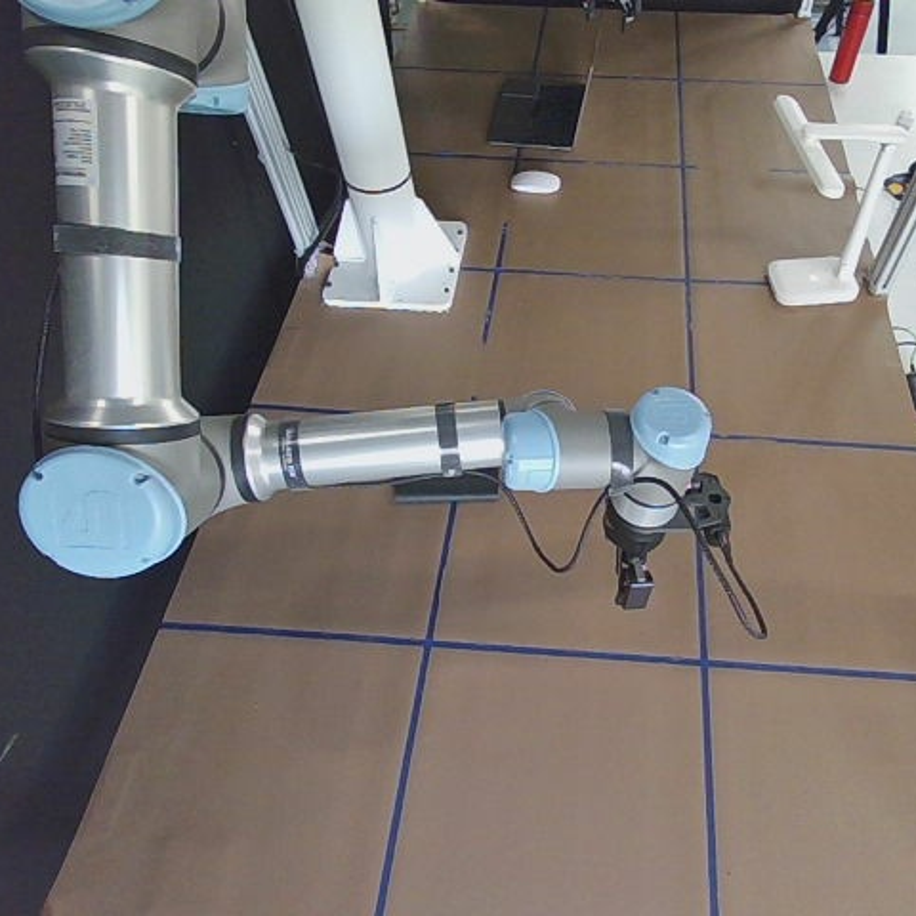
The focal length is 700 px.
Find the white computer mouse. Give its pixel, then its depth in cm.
(535, 182), 163.0 cm
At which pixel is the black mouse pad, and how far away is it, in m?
(443, 487), 1.151 m
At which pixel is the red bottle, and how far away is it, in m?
(855, 27), 1.998 m
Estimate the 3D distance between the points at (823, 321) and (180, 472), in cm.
119.5
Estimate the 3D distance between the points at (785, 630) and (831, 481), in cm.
29.0
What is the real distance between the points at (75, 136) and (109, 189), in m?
0.044
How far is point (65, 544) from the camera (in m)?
0.569
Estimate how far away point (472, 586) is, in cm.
107.5
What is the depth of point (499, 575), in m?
1.085
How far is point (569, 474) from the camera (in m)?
0.654
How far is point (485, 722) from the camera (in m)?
0.961
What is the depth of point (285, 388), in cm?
129.8
